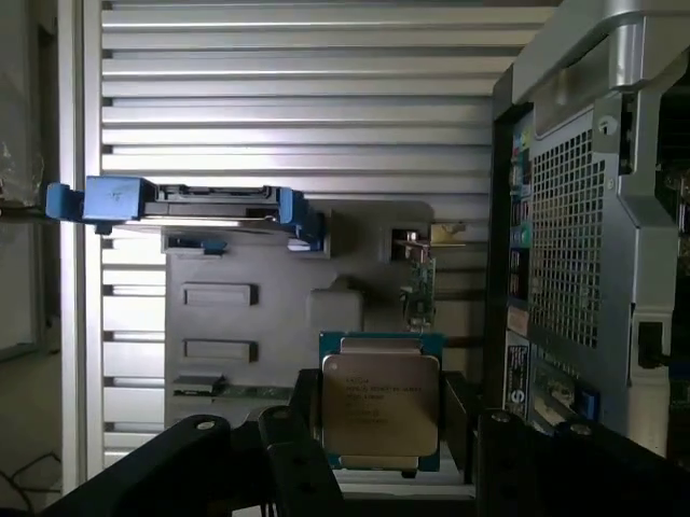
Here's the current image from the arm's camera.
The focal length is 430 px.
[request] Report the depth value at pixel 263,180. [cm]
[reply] 35.4 cm
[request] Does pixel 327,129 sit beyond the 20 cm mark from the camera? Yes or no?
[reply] Yes
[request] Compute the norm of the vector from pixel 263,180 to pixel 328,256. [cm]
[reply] 9.7 cm
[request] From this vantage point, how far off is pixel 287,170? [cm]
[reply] 35.3 cm
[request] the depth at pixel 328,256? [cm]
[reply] 30.8 cm
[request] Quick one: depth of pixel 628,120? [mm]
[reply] 190 mm
